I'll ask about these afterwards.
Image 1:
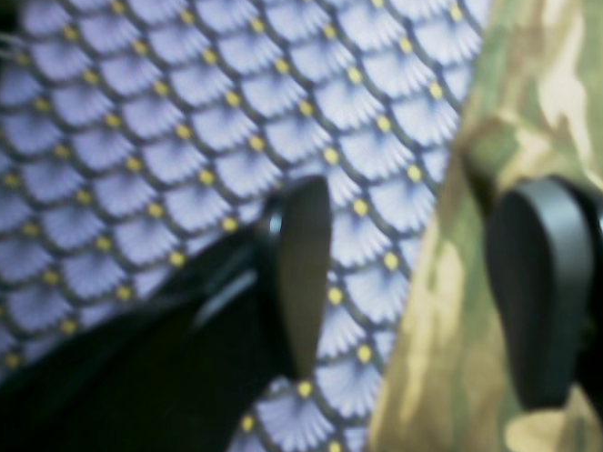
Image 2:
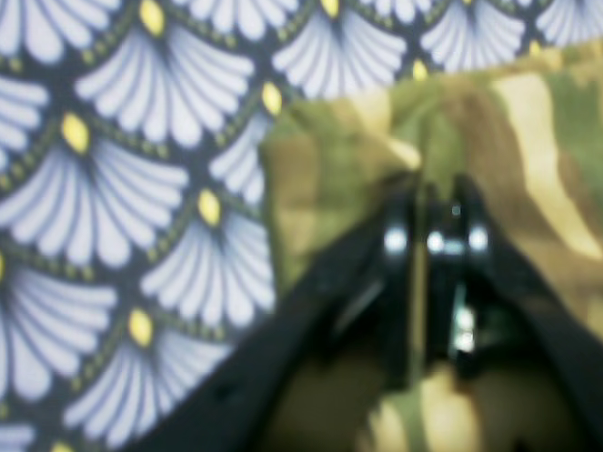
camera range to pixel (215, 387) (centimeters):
6.8
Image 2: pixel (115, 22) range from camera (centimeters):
11.0
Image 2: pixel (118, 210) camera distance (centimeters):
11.0
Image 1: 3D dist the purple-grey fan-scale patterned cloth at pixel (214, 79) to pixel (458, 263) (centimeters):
15.3
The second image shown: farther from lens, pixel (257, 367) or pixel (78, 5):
pixel (78, 5)
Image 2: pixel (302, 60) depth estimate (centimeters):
11.6
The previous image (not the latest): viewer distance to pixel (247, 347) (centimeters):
9.2
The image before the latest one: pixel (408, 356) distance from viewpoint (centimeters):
20.0
